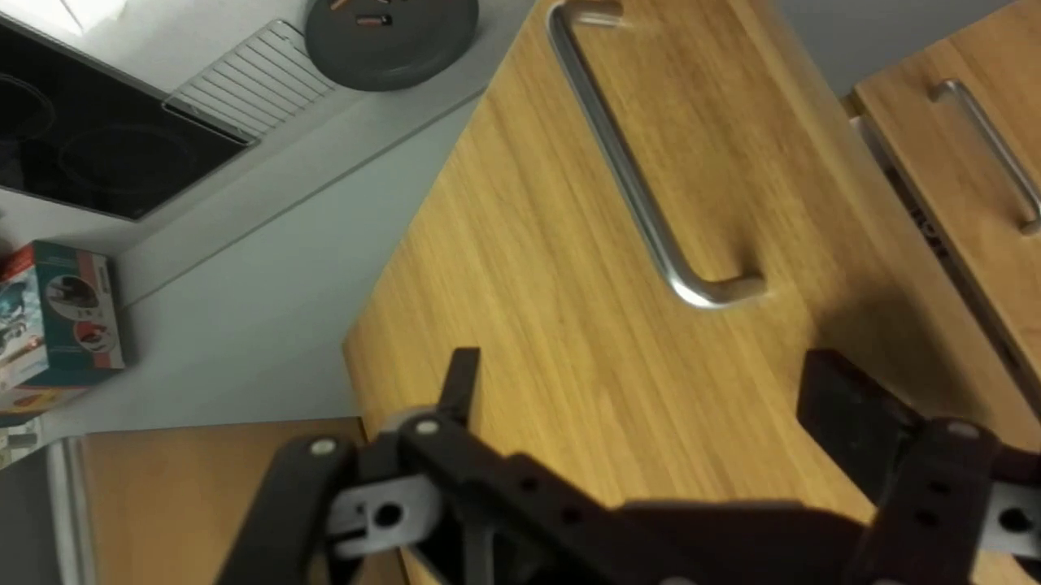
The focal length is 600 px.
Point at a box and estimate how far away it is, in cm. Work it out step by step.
Location: (59, 334)
Opposite edges: (62, 245), (62, 403)
Apparent size = 403 - 245 = 158 px
True size ≈ 29.0 cm
Depth = focal length * true size / apparent size = 600 * 29.0 / 158 = 110.1 cm
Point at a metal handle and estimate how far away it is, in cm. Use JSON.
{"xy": [710, 295], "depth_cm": 15.8}
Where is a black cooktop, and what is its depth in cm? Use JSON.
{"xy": [102, 153], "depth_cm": 91.2}
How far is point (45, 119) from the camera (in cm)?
82.0
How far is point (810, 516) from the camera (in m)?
0.094
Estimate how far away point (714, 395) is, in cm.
18.9
